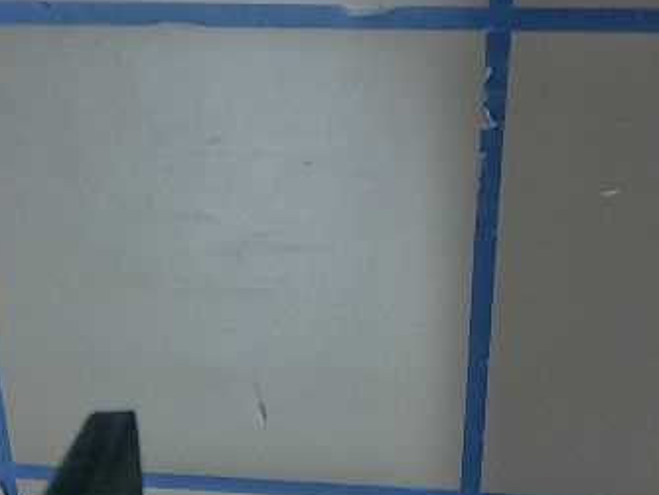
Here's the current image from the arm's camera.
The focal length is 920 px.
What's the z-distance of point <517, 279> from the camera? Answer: I'd say 16.1 in.
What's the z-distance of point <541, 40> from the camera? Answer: I'd say 14.4 in.
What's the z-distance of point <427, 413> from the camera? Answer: I'd say 17.3 in.
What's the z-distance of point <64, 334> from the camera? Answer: I'd say 17.6 in.
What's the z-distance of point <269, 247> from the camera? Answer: I'd say 16.3 in.
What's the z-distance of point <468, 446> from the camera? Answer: I'd say 17.5 in.
